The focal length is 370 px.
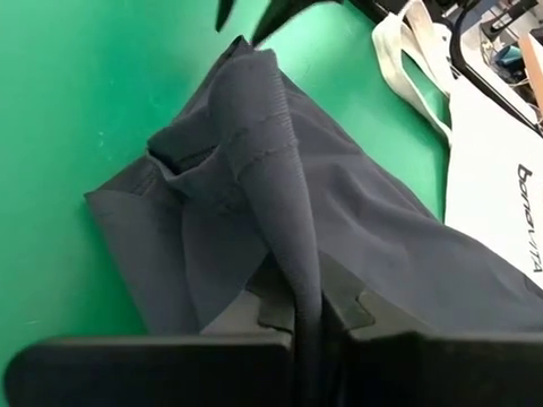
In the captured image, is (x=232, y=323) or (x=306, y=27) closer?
(x=232, y=323)

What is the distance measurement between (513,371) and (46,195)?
0.697ft

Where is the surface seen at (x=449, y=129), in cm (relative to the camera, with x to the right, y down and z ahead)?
(22.7, -9.5, 47.7)

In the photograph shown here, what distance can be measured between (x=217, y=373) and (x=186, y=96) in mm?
265

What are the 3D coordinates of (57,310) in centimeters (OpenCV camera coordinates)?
(-10.5, 5.2, 17.2)

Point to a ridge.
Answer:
(270, 124)

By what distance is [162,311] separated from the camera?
18.8 cm

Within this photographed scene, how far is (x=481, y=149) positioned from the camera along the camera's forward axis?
510 millimetres

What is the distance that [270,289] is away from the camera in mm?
74

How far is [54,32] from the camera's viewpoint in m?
0.23

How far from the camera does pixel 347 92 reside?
1.331ft

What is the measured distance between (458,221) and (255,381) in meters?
0.44

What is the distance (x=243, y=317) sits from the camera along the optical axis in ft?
0.21

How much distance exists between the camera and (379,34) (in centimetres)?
48.9

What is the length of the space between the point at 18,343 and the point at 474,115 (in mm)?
577

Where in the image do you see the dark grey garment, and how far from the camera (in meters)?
(301,296), 0.075 meters

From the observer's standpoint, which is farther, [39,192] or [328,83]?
[328,83]

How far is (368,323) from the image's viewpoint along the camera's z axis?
0.06 meters

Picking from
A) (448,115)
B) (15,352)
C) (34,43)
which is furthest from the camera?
(448,115)
